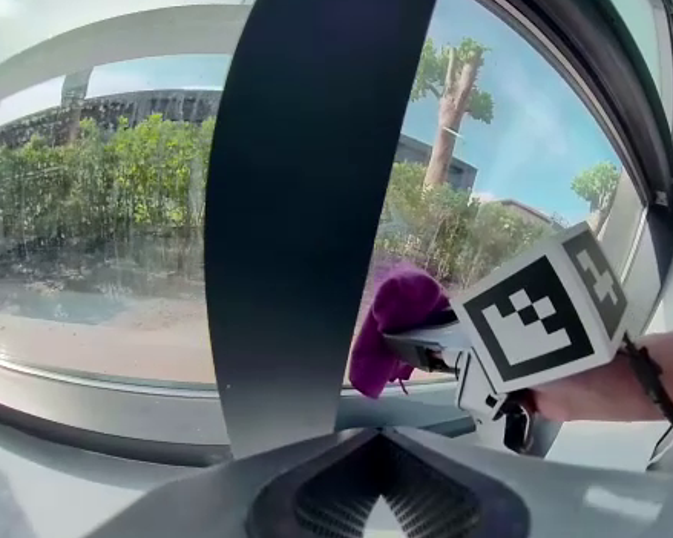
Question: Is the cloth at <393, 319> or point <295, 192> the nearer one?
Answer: point <295, 192>

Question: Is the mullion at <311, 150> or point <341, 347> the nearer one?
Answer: the mullion at <311, 150>

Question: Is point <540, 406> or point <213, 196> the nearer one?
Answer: point <213, 196>

